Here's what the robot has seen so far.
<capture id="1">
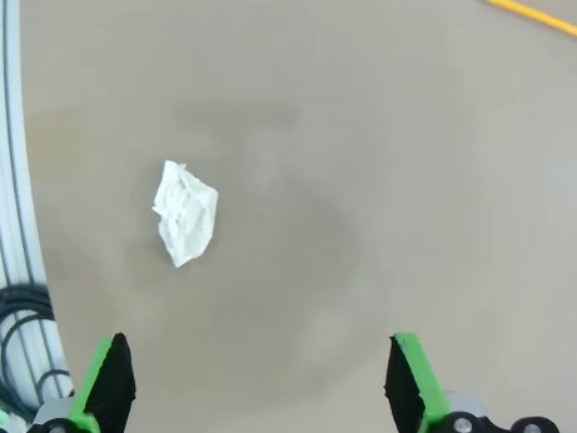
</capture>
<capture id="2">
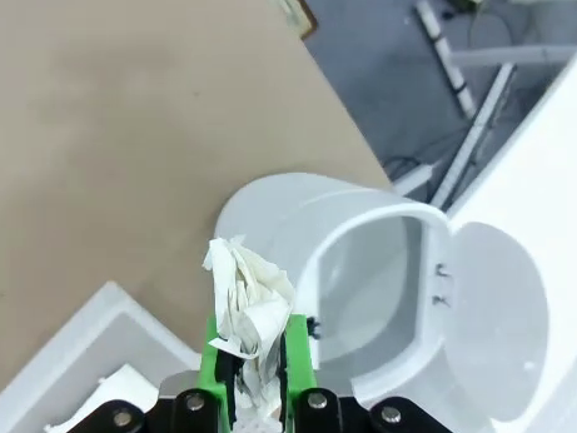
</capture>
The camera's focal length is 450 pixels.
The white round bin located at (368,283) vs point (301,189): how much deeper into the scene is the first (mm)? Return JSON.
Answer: {"estimate_mm": 77}
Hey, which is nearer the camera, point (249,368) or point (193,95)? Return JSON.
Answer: {"estimate": "point (249,368)"}
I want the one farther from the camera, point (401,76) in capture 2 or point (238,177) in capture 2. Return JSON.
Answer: {"estimate": "point (401,76) in capture 2"}
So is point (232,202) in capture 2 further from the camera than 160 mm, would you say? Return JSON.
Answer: {"estimate": true}
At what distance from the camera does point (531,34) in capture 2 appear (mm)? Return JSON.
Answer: {"estimate_mm": 1836}
